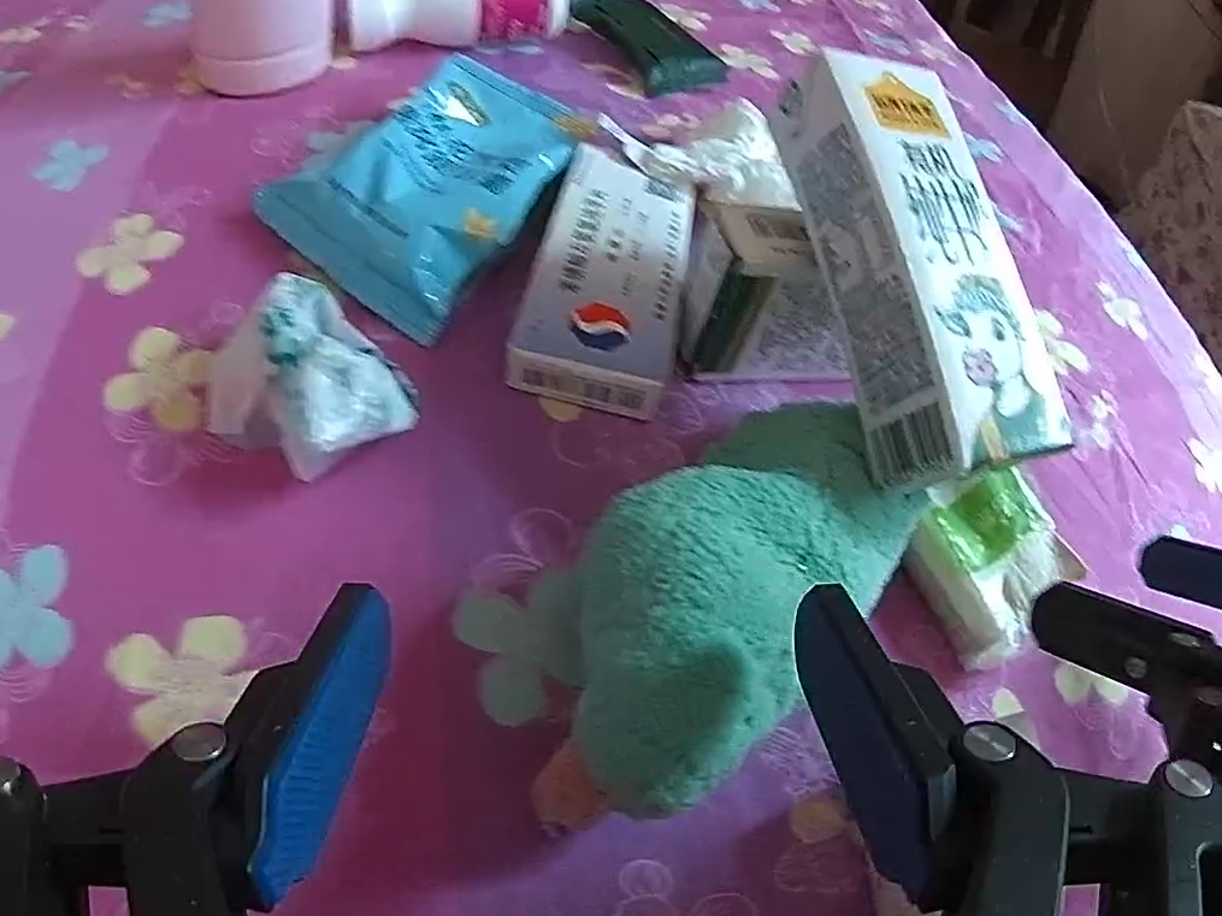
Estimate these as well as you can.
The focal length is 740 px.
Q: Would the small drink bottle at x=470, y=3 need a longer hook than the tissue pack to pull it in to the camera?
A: yes
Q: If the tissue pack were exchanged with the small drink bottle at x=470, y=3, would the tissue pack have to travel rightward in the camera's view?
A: no
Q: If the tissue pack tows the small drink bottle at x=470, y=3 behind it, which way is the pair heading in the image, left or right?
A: right
